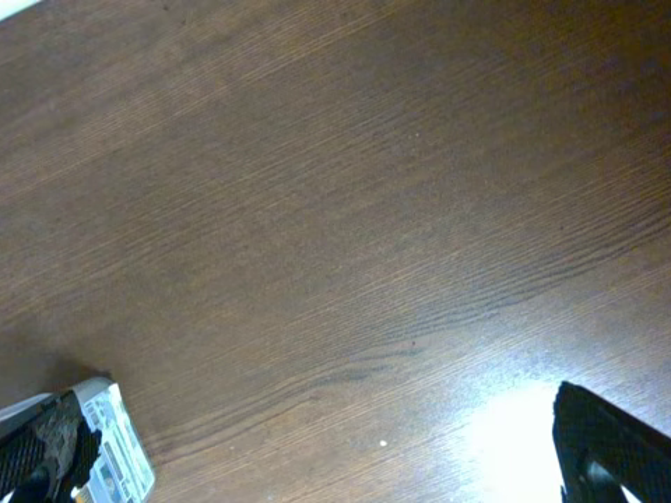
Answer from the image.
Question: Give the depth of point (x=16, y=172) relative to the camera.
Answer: 37.7 centimetres.

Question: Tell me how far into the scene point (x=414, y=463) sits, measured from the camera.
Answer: 39.8 centimetres.

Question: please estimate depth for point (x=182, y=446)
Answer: 38.6 centimetres.

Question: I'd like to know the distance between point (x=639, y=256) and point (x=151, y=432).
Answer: 45.0 centimetres.

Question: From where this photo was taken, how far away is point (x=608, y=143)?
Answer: 40.7 centimetres.

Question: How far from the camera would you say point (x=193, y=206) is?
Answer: 38.6 centimetres.

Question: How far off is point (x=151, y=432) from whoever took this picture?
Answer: 38.4 centimetres.

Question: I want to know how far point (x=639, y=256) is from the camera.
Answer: 40.9 centimetres.

